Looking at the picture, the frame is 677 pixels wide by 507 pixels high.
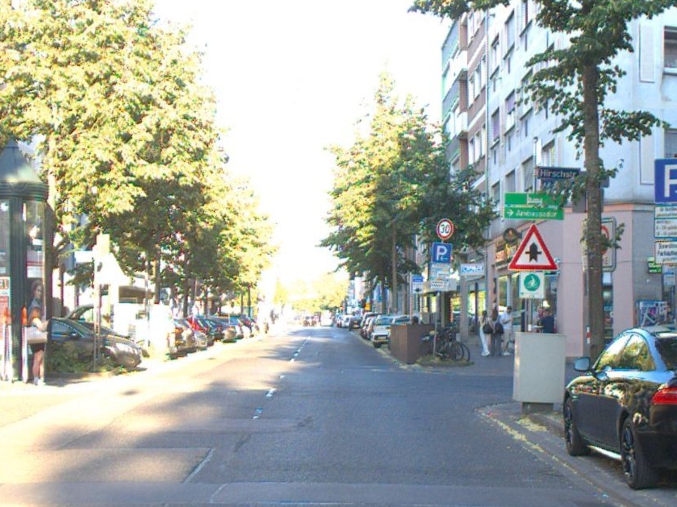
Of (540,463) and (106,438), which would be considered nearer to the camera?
(540,463)

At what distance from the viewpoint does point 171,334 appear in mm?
45673

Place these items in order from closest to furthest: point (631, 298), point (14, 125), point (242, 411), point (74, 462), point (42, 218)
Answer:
point (74, 462) → point (242, 411) → point (42, 218) → point (14, 125) → point (631, 298)

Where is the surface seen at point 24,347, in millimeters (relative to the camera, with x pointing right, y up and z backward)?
(-6562, -1862, -27260)

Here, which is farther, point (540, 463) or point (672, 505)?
point (540, 463)

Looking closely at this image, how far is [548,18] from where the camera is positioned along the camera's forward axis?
62.5 ft

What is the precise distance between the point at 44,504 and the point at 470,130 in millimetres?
53354

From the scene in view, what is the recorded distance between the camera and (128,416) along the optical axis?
65.9 ft

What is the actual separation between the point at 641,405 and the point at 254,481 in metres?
3.66

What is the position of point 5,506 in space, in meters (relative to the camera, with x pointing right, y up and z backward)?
(-2.74, -1.98, -10.65)

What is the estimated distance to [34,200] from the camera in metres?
30.4

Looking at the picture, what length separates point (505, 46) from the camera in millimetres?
51468

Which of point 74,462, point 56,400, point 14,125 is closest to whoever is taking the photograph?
point 74,462

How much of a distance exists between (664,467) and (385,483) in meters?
2.53

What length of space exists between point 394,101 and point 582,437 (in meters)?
54.2

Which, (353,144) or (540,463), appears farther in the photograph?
(353,144)

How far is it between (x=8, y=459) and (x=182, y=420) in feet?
18.3

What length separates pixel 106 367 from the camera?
1289 inches

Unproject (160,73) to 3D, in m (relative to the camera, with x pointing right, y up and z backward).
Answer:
(-4.47, 4.29, -32.89)

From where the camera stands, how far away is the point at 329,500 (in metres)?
10.9

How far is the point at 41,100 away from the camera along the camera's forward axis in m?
34.6

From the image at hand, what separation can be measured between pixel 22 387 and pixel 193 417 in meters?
7.90

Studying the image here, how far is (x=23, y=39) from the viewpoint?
3400 centimetres
